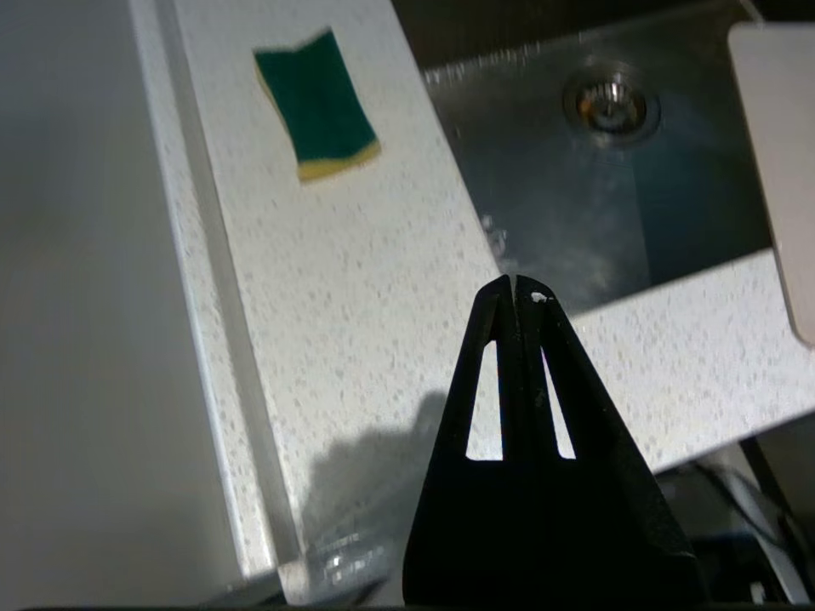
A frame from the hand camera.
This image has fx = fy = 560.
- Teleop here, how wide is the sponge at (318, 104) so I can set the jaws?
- 51 millimetres
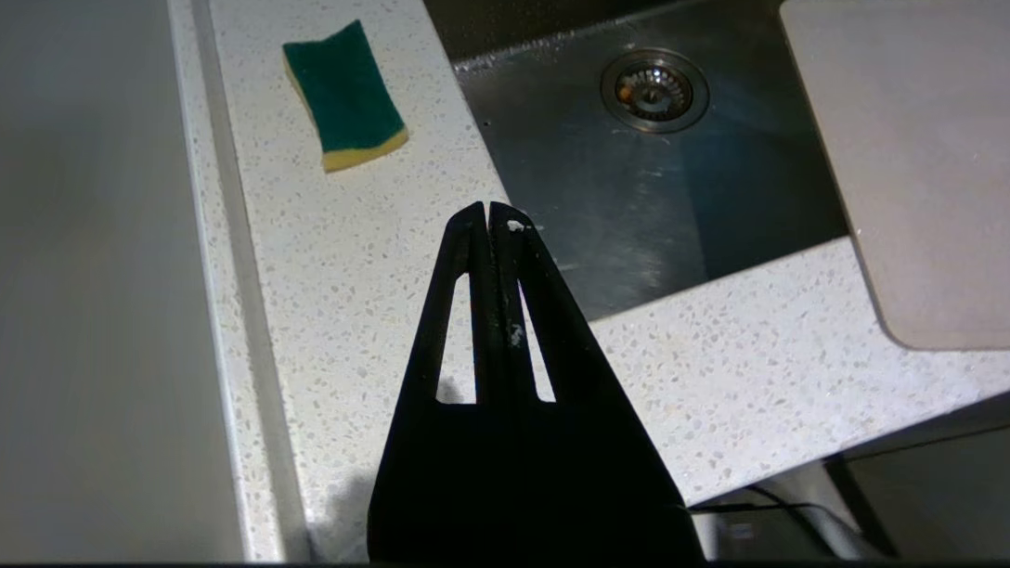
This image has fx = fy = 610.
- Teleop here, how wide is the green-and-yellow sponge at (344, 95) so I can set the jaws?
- 51 millimetres
